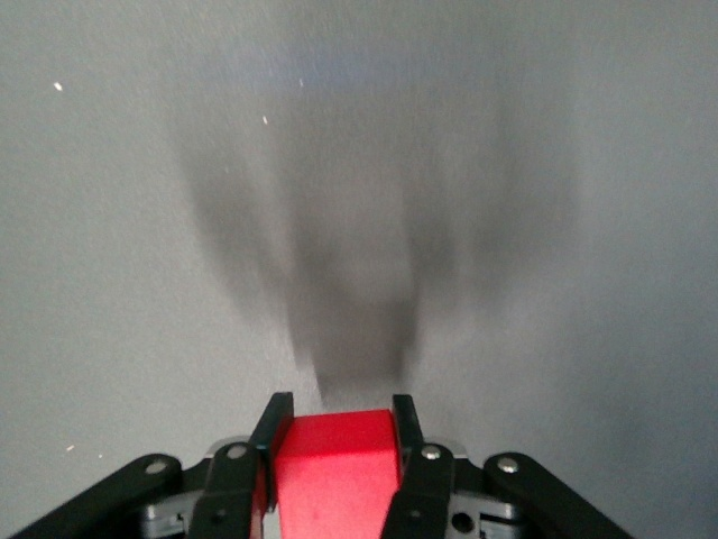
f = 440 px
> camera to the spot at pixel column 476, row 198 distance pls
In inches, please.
Roughly 6.4 inches from the viewpoint.
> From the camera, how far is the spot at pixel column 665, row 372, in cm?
Its depth is about 18.4 centimetres.
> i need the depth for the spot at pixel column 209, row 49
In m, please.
It's roughly 0.147 metres from the lens.
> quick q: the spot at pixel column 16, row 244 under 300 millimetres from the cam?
yes
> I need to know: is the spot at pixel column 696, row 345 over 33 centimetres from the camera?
no
